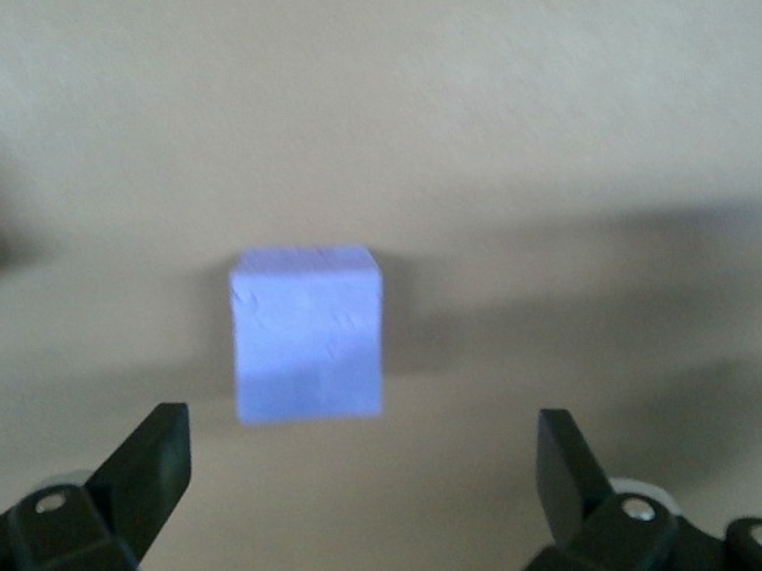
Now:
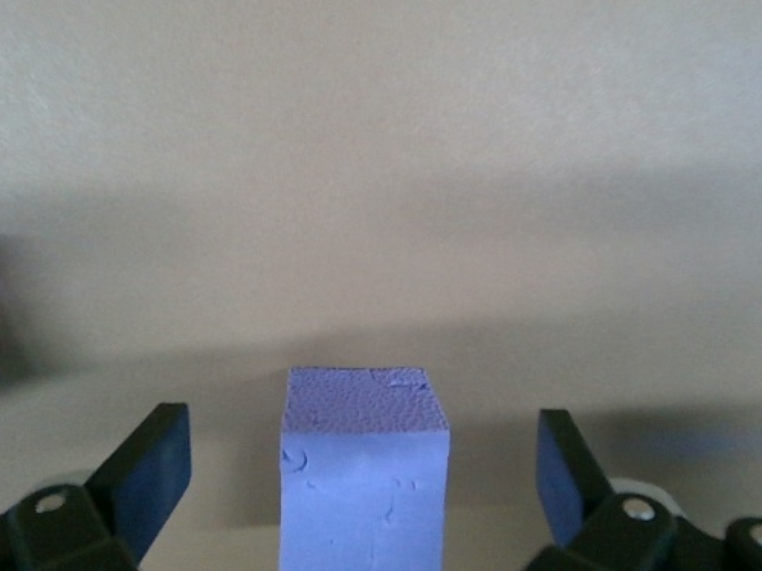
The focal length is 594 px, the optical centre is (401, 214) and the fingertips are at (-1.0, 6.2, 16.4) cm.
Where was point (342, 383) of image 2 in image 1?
[291, 256]
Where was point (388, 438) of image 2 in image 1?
[328, 283]
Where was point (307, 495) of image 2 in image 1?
[259, 334]
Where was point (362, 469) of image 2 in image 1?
[306, 309]
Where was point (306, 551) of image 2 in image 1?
[261, 383]
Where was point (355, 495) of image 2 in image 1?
[301, 333]
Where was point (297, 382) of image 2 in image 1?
[251, 257]
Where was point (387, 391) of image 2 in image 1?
[329, 257]
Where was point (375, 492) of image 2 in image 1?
[319, 330]
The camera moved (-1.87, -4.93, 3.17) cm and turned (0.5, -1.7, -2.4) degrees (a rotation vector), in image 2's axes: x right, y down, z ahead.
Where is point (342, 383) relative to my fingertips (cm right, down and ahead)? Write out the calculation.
Same point in image 1: (291, 256)
Lens distortion: small
Corrected for the turn = (291, 256) rotated by (-0.5, 1.7, 2.4) degrees = (307, 257)
Disparity in y = 257 - 383 = -126 px
Pixels from centre = 257 - 214 = 43 px
Depth = (focal length * move down - pixels from centre * move ahead) / disparity = (594 * (-4.93) - 43 * 3.17) / (-126) = (-2928.42 - 136.31) / (-126) = -3064.73 / (-126) = 24.3 cm
Right of the camera = (x - centre x) * depth / focal length = (342 - 401) * 24.3 / 594 = -2.4 cm
Down from the camera = (y - centre y) * depth / focal length = (383 - 214) * 24.3 / 594 = 6.9 cm
Offset = (right, down, depth) - fingertips = (-2.4, 6.9, 24.3) - (-1.0, 6.2, 16.4) = (-1.4, 0.7, 7.9) cm
Between the fingers? no
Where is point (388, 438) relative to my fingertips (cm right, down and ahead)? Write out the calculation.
Same point in image 1: (328, 283)
Lens distortion: small
Corrected for the turn = (328, 283) rotated by (-0.5, 1.7, 2.4) degrees = (343, 285)
Disparity in y = 285 - 438 = -153 px
Pixels from centre = 285 - 214 = 71 px
Depth = (focal length * move down - pixels from centre * move ahead) / disparity = (594 * (-4.93) - 71 * 3.17) / (-153) = (-2928.42 - 225.07) / (-153) = -3153.49 / (-153) = 20.6 cm
Right of the camera = (x - centre x) * depth / focal length = (388 - 401) * 20.6 / 594 = -0.5 cm
Down from the camera = (y - centre y) * depth / focal length = (438 - 214) * 20.6 / 594 = 7.8 cm
Offset = (right, down, depth) - fingertips = (-0.5, 7.8, 20.6) - (-1.0, 6.2, 16.4) = (0.5, 1.6, 4.2) cm
Between the fingers? no
